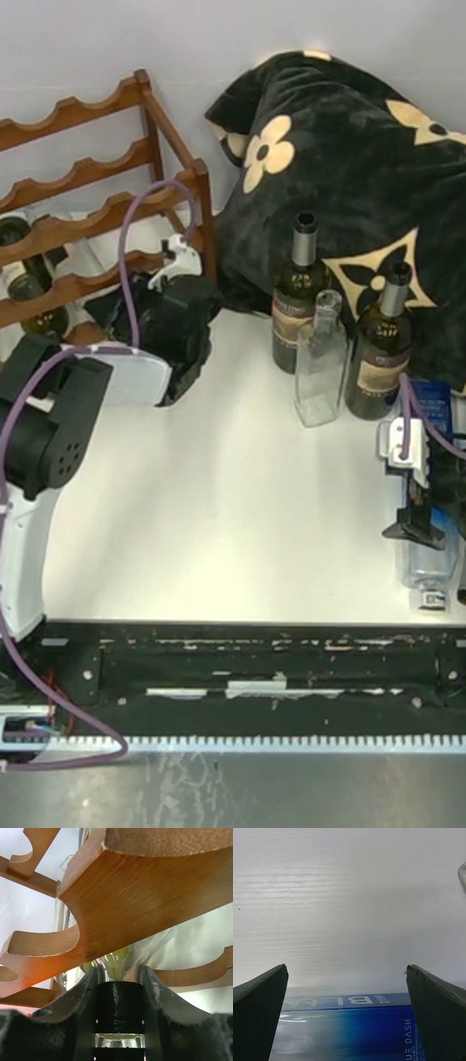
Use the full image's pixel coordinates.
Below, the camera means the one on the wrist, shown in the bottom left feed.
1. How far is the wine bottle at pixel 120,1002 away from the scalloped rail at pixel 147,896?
Straight line: 71mm.
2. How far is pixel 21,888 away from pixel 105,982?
Straight line: 396mm.
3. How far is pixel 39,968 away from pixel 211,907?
Straight line: 110mm.
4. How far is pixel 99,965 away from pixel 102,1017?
Straight line: 31mm.
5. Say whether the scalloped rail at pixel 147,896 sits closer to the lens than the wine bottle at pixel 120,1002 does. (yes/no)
Yes
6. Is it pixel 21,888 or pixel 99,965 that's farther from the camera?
Pixel 21,888 is further away.
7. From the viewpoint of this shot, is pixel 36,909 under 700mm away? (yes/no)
Yes
